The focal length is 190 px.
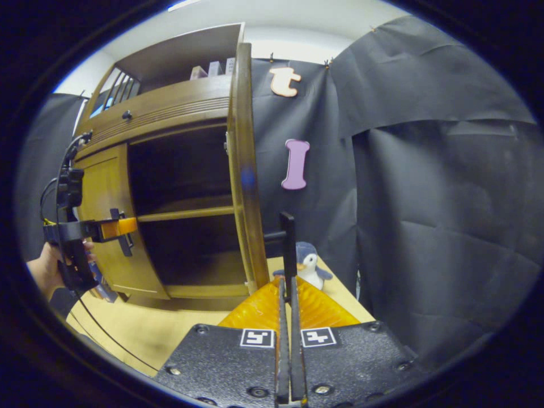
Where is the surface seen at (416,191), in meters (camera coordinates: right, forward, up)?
(0.600, 0.584, 0.066)

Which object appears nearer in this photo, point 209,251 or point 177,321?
point 177,321

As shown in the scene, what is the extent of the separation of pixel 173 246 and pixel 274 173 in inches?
29.75

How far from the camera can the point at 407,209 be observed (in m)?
0.638

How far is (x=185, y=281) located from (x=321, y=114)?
1.338 metres

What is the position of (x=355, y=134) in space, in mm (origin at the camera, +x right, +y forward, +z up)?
(503, 958, 487)

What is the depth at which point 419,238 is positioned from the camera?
569 millimetres

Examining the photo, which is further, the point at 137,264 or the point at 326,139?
the point at 326,139

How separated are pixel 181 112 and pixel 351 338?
19.91 inches

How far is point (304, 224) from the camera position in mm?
1194

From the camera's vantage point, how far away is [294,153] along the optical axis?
1.111 m

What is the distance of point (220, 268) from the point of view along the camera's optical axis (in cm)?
64.6

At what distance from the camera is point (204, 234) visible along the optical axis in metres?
0.788

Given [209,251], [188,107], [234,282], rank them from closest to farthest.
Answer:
[188,107]
[234,282]
[209,251]

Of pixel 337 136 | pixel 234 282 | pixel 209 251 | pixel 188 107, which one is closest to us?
pixel 188 107

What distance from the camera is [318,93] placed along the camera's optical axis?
1.070m

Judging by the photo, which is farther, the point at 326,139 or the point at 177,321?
the point at 326,139

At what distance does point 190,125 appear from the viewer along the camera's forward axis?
36.6 centimetres

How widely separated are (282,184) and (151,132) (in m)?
0.875

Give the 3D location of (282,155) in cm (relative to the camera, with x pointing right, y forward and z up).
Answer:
(6.3, 111.5, 34.8)

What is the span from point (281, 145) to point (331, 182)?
1.384 ft

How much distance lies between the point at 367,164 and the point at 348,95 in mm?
554

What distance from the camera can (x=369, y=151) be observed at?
34.42 inches
